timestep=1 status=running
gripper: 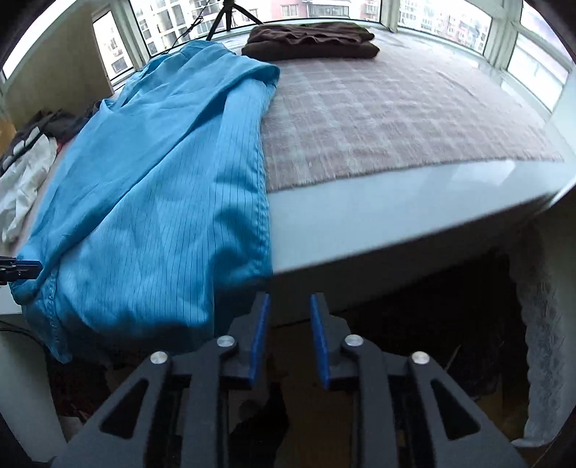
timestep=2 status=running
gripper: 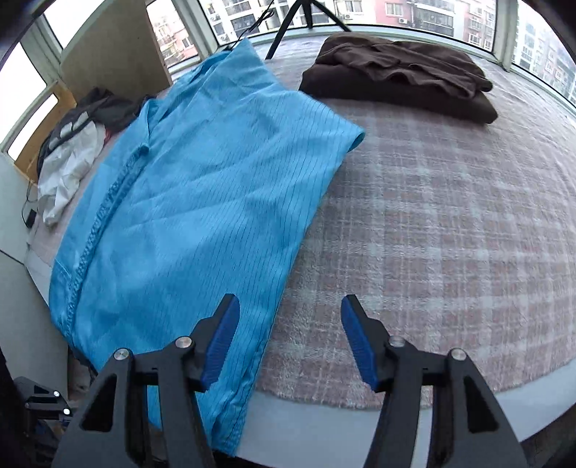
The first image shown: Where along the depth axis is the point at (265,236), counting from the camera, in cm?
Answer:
14.5
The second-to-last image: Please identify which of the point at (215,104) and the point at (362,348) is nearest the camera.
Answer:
point at (362,348)
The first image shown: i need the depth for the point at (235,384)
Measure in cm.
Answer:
6.1
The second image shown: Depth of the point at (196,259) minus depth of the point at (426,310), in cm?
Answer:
5.4
